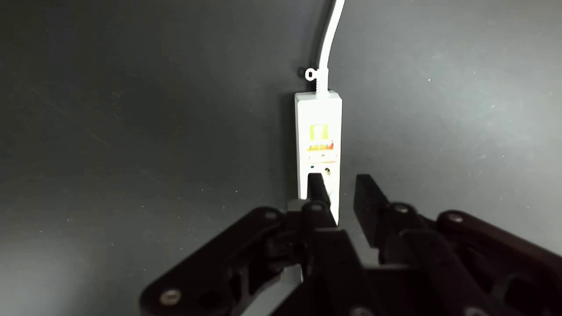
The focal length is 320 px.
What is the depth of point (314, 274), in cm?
9.6
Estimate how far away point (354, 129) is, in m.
0.411
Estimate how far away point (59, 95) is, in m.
0.369
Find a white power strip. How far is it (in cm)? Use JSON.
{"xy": [317, 109], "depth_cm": 35.6}
